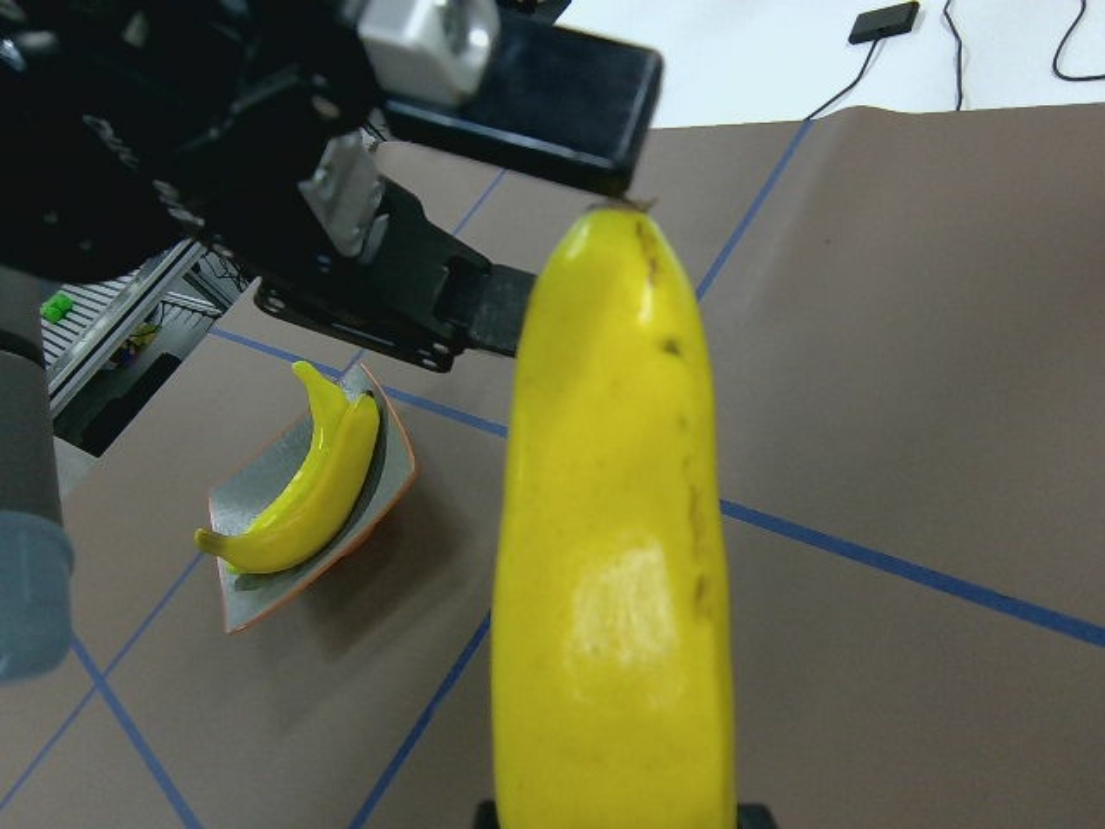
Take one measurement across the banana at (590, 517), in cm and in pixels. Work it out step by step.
True span ≈ 4.0 cm
Edges: (503, 517), (719, 517)
Span in pixels = 719 - 503 = 216 px
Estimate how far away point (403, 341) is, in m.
0.242
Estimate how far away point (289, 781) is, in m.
0.602
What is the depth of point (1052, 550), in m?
0.426
